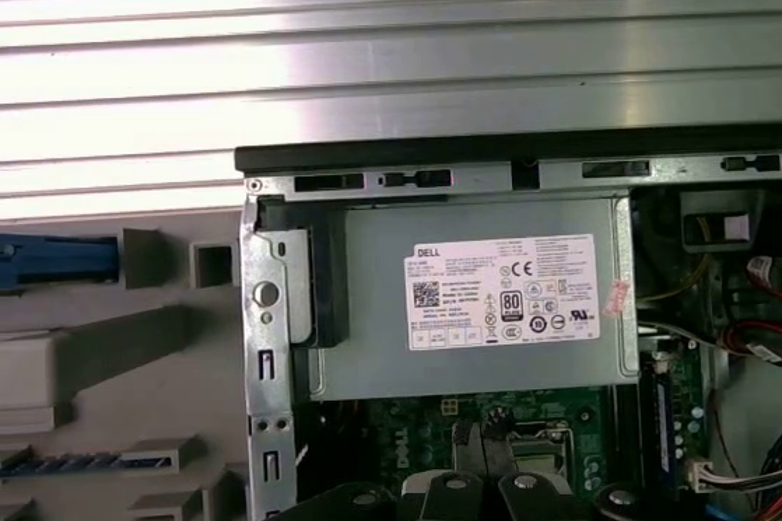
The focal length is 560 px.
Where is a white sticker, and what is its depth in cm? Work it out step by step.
Position in the image: (514, 290)
Edge pixels: (406, 298), (597, 285)
Apparent size = sqrt((597 - 406)**2 + (298 - 285)**2) = 191 px
Physical size ~ 7.7 cm
Distance = focal length * physical size / apparent size = 560 * 7.7 / 191 = 22.6 cm
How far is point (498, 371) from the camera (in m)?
0.222
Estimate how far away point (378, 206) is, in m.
0.219
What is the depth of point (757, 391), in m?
0.371
